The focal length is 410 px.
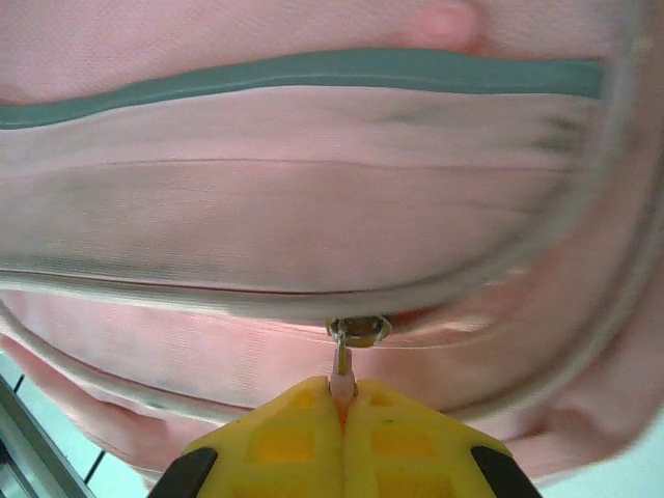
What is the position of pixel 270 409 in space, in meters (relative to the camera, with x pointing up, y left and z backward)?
(-0.029, 0.012, -0.077)

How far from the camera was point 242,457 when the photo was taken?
0.202ft

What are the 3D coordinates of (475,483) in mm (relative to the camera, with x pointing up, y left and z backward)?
(-30, -19, -54)

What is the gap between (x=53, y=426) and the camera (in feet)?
1.036

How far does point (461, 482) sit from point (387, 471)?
1.0cm

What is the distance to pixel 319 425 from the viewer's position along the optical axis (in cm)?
7.0

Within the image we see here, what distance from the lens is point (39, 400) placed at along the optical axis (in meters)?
0.322

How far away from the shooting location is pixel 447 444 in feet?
0.208

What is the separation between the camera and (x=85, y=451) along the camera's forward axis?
0.992 feet

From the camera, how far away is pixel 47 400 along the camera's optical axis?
319 mm

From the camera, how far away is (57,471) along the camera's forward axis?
12.35 inches

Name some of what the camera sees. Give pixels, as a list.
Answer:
- metal slider (359, 330)
